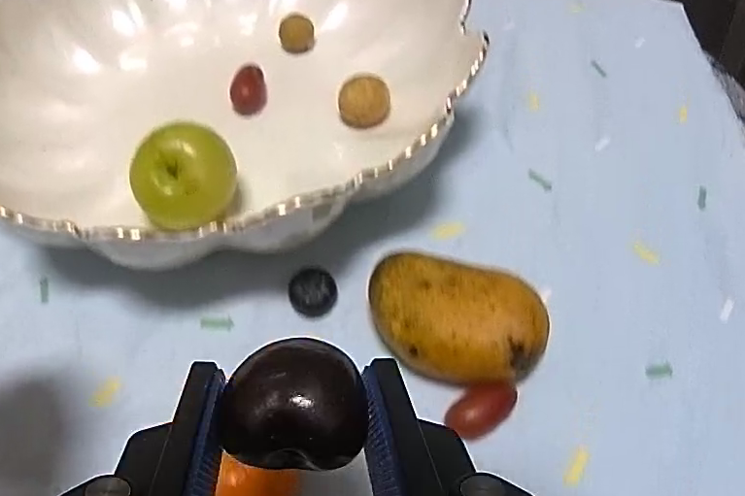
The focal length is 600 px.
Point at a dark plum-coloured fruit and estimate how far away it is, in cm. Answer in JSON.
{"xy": [290, 409], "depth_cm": 10.3}
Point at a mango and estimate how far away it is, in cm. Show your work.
Pixel: (457, 321)
Edges: (444, 381), (468, 264)
Apparent size = √((468 - 444)² + (381 - 264)²) = 119 px
Real size ≈ 4.5 cm
Distance = focal length · real size / apparent size = 600 · 4.5 / 119 = 22.7 cm
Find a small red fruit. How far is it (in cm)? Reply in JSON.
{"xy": [247, 93], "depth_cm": 31.7}
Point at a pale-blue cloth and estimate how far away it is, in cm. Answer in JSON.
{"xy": [598, 168], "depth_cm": 28.4}
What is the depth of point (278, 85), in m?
0.339
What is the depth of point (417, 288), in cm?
22.1
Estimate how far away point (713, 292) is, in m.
0.228
